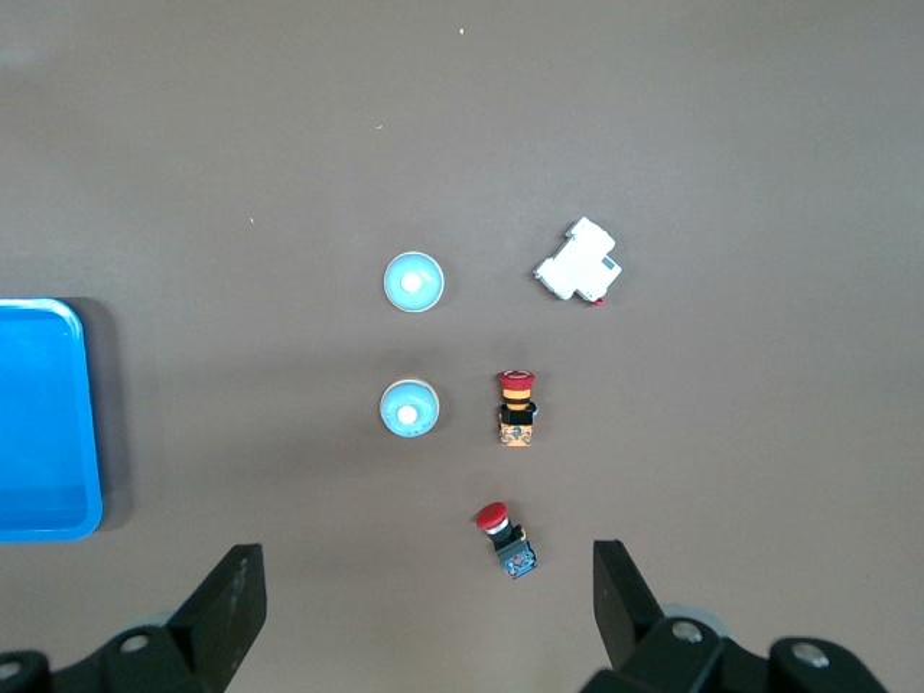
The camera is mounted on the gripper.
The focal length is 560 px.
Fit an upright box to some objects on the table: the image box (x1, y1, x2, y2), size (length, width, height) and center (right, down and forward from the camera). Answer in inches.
1. small toy figure: [476, 502, 537, 579]; [3.2, 1.5, 1.2]; [2.0, 8.3, 24.3] in

